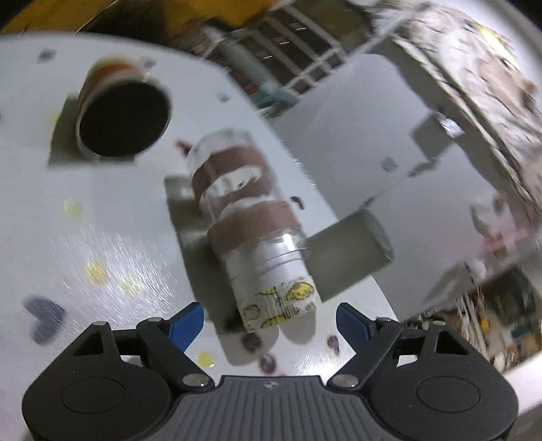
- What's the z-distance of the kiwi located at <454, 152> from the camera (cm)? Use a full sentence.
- I can't find the kiwi in this picture.
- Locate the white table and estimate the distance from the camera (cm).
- <102, 237>, 15.1 centimeters
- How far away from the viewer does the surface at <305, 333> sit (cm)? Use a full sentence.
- The depth of the surface at <305, 333> is 25.7 centimeters.
